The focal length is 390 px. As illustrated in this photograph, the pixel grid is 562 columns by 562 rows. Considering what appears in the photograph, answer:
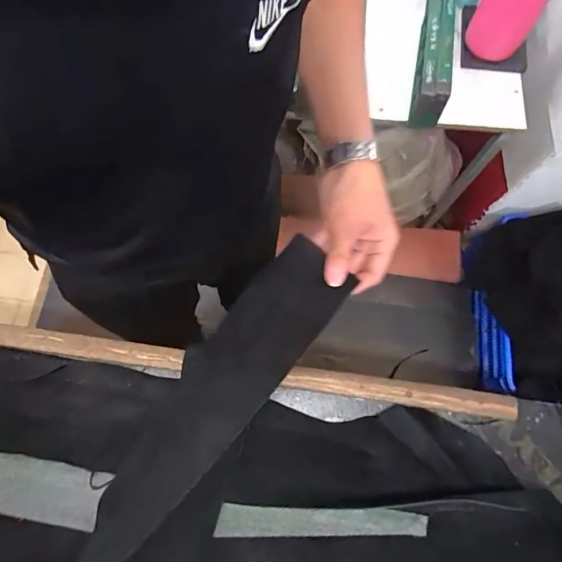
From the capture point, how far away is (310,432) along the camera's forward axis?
48.4cm

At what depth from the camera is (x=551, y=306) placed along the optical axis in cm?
124.4

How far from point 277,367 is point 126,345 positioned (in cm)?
22.5

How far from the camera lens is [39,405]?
50.0 cm

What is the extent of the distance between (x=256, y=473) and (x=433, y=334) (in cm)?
118.8

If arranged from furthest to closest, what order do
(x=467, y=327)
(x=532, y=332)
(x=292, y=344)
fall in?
(x=467, y=327) → (x=532, y=332) → (x=292, y=344)

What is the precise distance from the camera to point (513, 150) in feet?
4.14

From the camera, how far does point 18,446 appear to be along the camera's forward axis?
0.49 meters

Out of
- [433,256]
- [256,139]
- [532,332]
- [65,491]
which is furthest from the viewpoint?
[433,256]

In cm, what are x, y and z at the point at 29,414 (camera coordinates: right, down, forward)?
(-33.1, 17.4, 49.7)

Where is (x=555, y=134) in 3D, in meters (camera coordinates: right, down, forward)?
(0.731, -0.395, 1.062)

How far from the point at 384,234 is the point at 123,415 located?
1.270ft

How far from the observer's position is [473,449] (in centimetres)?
48.1

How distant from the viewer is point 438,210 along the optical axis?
1508 millimetres

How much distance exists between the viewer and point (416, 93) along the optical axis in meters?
0.95

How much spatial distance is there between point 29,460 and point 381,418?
1.386ft

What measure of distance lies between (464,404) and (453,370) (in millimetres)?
999

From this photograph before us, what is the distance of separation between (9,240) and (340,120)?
176.5cm

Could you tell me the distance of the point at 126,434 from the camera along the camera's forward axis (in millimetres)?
479

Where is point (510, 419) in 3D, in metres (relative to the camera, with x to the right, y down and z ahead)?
(0.271, 0.163, 0.480)

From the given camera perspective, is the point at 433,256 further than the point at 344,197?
Yes

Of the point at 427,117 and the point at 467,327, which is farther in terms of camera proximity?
the point at 467,327

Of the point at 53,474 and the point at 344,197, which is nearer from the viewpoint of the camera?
the point at 344,197
